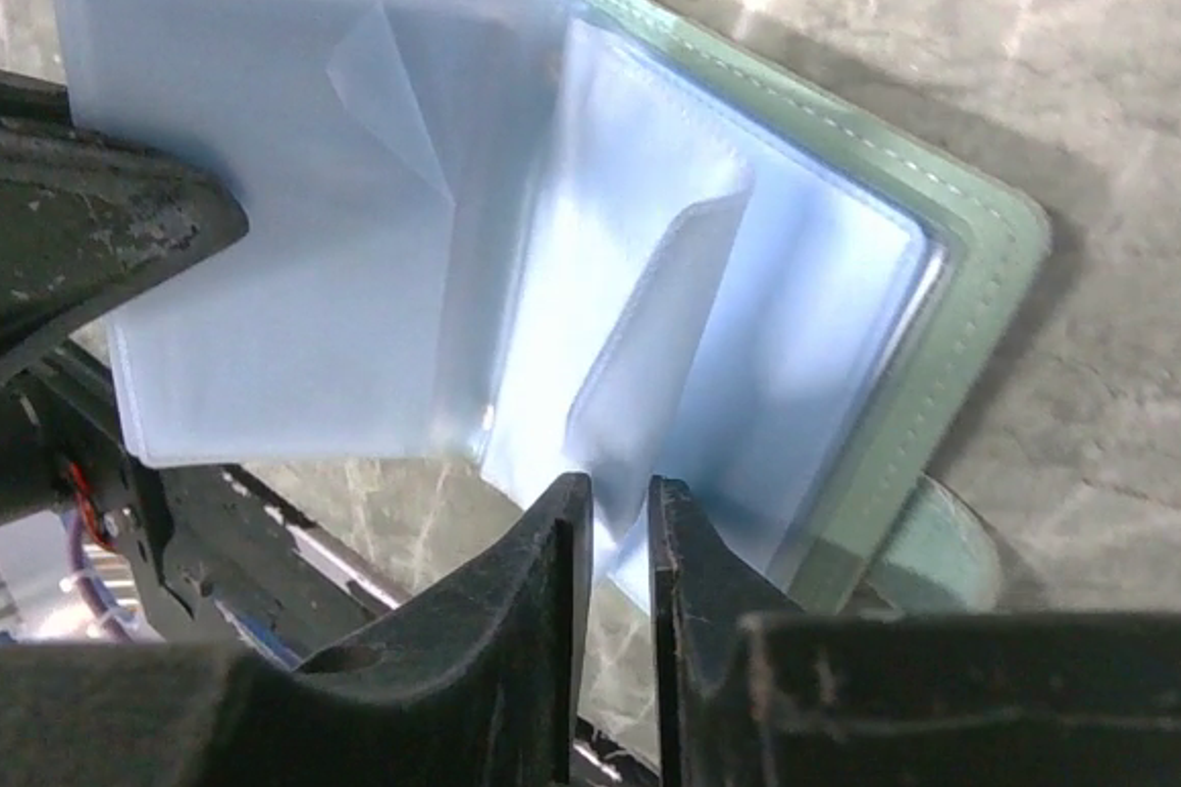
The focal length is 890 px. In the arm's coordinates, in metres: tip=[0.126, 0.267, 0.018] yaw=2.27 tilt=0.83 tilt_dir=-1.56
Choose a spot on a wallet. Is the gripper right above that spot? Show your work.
Wallet: pixel (606, 264)
Where the gripper would land: (660, 481)
Gap right in the picture ≈ -0.008 m
Gap up in the picture ≈ 0.038 m
Picture right, in the arm's axes = (cos(yaw), sin(yaw)) = (cos(2.27), sin(2.27)) = (-0.644, 0.765)
Picture up, in the arm's axes = (-sin(yaw), cos(yaw)) = (-0.765, -0.644)
Move = gap right * picture right + gap up * picture up = -0.008 * (-0.644, 0.765) + 0.038 * (-0.765, -0.644) = (-0.024, -0.031) m
Target = tip + move = (0.126, 0.267) + (-0.024, -0.031) = (0.102, 0.236) m
Length of the move = sqrt((-0.024)^2 + (-0.031)^2) = 0.039 m
Lined up (within 0.02 m)? 0.039 >= 0.02, so no
